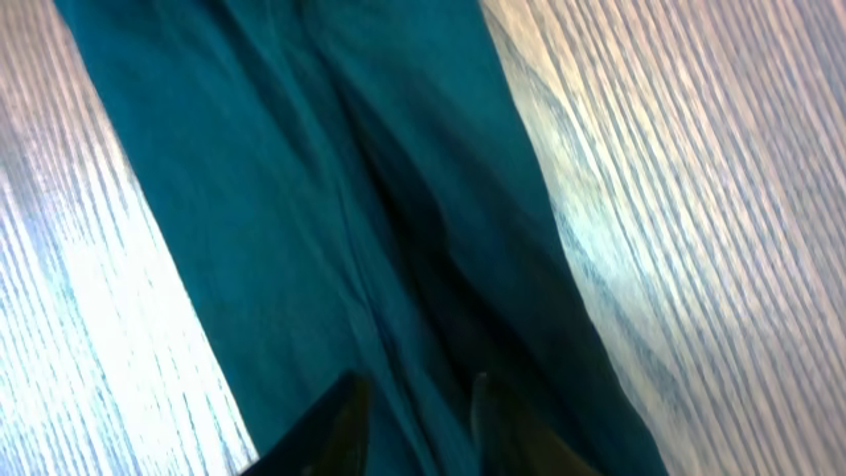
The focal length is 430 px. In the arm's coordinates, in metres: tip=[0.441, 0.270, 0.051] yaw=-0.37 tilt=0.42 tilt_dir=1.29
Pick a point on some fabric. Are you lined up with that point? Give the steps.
Fabric: at (315, 119)
Going straight down, the gripper lands at: (425, 338)
Offset right in the image ≈ -0.039 m
Offset up in the image ≈ 0.075 m
Image right, in the arm's axes = (cos(yaw), sin(yaw)) = (cos(-0.37), sin(-0.37)) = (0.932, -0.362)
Image up, in the arm's axes = (-sin(yaw), cos(yaw)) = (0.362, 0.932)
Move = offset right × image right + offset up × image up = -0.039 × (0.932, -0.362) + 0.075 × (0.362, 0.932) = (-0.009, 0.084) m
New position = tip + move = (0.441, 0.270) + (-0.009, 0.084) = (0.432, 0.354) m
Length of the move = √((-0.009)² + 0.084²) = 0.084 m
Lined up (within 0.02 m)? 0.084 ≥ 0.02, so no
